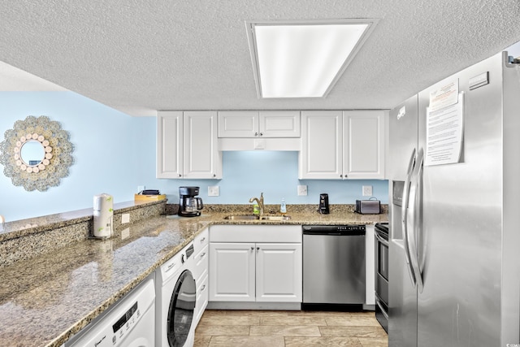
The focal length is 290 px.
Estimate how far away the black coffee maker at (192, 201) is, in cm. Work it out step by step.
Edges: (190, 186), (190, 216)
Actual span ~ 33.6 cm
Span in the image = 216 - 186 = 30 px
Distance from the camera = focal length * actual span / span in the image = 290 * 33.6 / 30 = 324.8 cm
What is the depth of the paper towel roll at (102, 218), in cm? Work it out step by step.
Edges: (103, 193), (102, 238)
Actual span ~ 30.9 cm
Span in the image = sqrt((103 - 102)**2 + (238 - 193)**2) = 45 px
Distance from the camera = focal length * actual span / span in the image = 290 * 30.9 / 45 = 199.1 cm
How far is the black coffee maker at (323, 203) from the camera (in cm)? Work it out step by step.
Edges: (324, 193), (324, 214)
Actual span ~ 24.6 cm
Span in the image = 214 - 193 = 21 px
Distance from the camera = focal length * actual span / span in the image = 290 * 24.6 / 21 = 339.7 cm
